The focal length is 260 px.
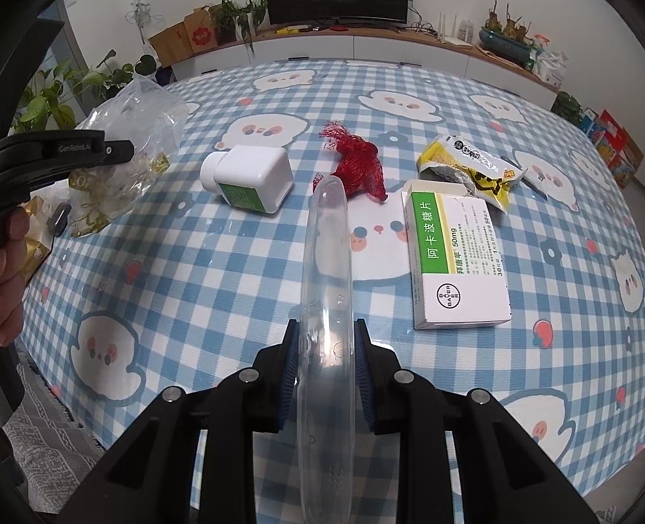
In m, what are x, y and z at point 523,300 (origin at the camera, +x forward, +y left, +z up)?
(0.145, -0.148, -0.028)

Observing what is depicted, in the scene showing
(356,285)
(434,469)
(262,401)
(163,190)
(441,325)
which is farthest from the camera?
(163,190)

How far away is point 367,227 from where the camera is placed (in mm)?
182

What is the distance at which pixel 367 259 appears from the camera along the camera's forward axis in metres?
0.170

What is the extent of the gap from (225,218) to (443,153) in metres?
0.201

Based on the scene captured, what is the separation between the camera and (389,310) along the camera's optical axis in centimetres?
15.3

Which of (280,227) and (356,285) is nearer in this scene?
(356,285)

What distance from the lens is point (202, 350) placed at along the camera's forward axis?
0.149 metres

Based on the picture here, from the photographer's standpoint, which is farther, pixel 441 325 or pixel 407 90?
pixel 407 90

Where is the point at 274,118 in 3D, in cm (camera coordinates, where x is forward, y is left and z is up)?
(26.2, 5.7, 16.8)

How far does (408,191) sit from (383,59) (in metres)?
1.225

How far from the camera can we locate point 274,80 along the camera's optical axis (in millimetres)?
324

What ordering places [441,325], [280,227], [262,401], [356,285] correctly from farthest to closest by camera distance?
[280,227]
[356,285]
[441,325]
[262,401]

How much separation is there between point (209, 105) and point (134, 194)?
0.246m

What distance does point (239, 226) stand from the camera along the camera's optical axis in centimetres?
19.2

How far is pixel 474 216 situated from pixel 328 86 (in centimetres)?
27.4

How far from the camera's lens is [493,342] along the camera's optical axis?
0.135 m

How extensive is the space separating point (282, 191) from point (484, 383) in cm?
19.6

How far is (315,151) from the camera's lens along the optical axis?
22.5cm

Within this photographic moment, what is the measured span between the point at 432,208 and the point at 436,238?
0.93 inches

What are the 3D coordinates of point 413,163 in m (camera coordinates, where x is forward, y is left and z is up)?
(0.210, -0.083, 0.090)

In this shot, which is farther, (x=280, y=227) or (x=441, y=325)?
(x=280, y=227)

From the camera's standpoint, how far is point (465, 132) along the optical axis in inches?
9.19
